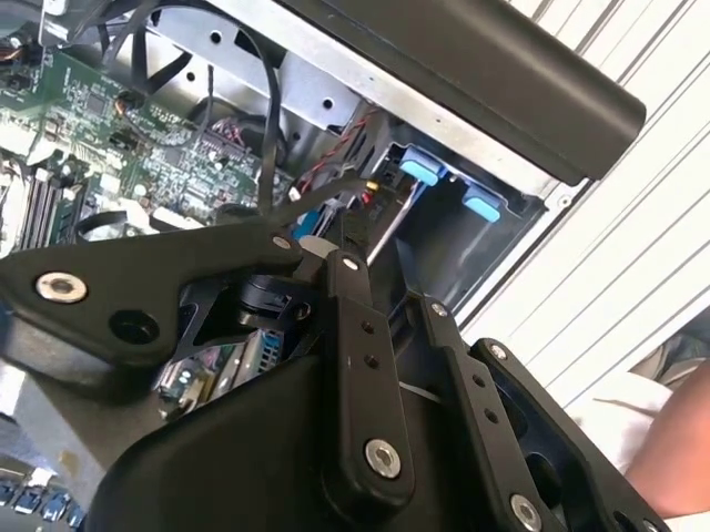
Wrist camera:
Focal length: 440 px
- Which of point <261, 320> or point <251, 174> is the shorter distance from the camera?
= point <261, 320>
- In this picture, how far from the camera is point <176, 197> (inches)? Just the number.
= 13.2
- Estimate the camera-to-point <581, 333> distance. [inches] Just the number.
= 16.8
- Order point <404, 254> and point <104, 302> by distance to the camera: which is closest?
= point <104, 302>
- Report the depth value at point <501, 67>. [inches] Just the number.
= 5.9
